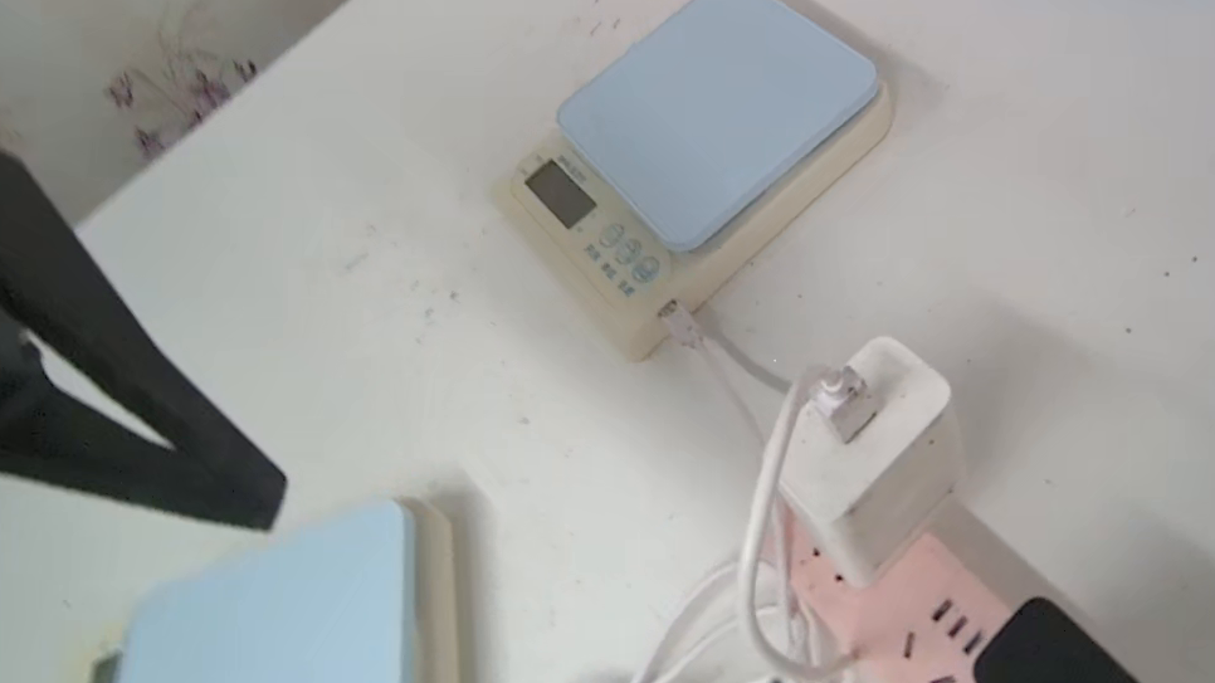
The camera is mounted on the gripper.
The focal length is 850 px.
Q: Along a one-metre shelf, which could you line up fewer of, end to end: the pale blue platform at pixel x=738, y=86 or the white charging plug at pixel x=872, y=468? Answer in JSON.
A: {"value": "the pale blue platform"}
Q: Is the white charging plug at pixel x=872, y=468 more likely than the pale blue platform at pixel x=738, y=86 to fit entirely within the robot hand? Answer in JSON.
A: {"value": "yes"}
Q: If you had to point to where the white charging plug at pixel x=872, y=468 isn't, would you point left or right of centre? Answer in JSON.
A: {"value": "left"}
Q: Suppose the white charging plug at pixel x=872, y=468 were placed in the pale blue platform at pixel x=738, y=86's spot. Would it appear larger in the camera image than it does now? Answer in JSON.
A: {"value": "no"}
